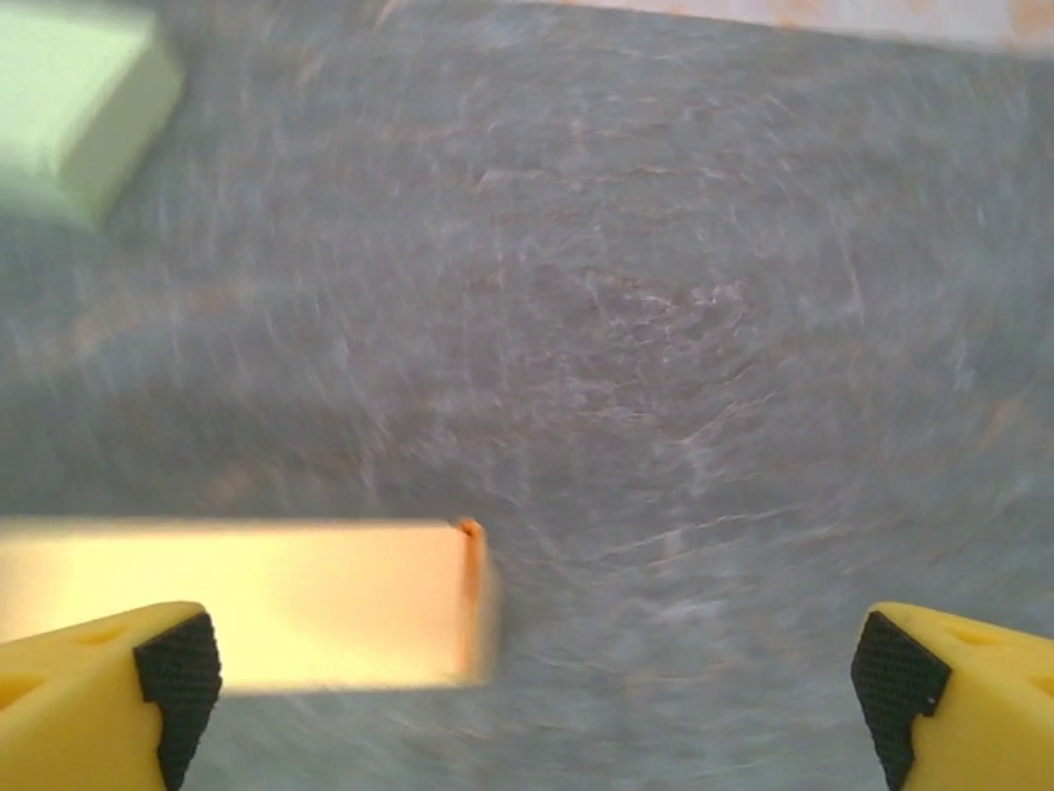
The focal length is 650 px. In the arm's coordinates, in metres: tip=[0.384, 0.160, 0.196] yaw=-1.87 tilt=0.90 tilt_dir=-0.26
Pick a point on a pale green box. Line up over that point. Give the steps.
Pale green box: pixel (89, 73)
Going straight down, the gripper lands at: (553, 674)
Gap right in the picture: about -0.235 m
Gap up in the picture: about 0.279 m
Picture right, in the arm's axes = (cos(yaw), sin(yaw)) = (cos(-1.87), sin(-1.87)) = (-0.295, -0.956)
Picture up, in the arm's axes = (-sin(yaw), cos(yaw)) = (0.956, -0.295)
Move = gap right * picture right + gap up * picture up = -0.235 * (-0.295, -0.956) + 0.279 * (0.956, -0.295) = (0.336, 0.142) m
Goal = tip + move = (0.384, 0.160) + (0.336, 0.142) = (0.720, 0.302) m
Distance to move = sqrt(0.336^2 + 0.142^2) = 0.365 m
Lined up to begin with (within 0.02 m)? 0.365 >= 0.02, so no
